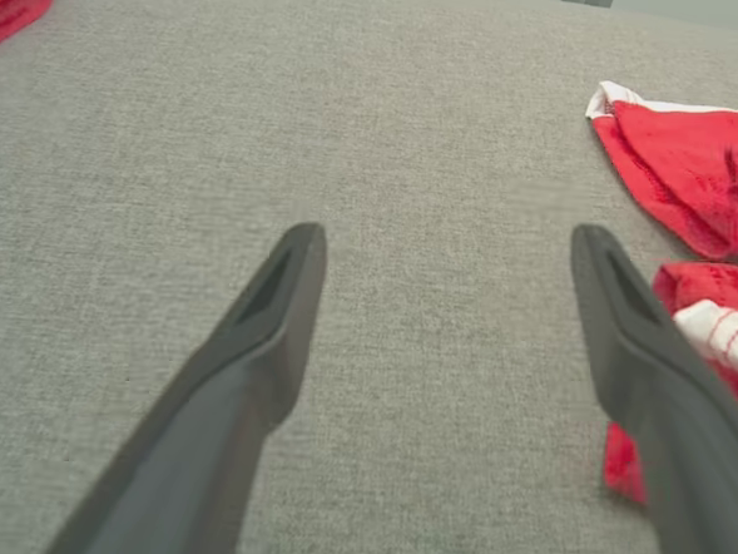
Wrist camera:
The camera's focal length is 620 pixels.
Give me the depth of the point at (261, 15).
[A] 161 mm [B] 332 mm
[B]
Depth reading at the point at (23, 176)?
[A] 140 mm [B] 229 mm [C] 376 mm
[B]
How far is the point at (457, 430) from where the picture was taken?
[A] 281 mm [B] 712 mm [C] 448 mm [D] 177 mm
[D]
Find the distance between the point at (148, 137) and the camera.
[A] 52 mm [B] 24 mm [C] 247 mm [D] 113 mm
[C]
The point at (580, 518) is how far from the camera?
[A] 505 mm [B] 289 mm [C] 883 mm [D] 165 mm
[D]
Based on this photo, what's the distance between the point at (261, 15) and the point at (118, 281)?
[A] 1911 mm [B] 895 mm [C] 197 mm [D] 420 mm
[C]
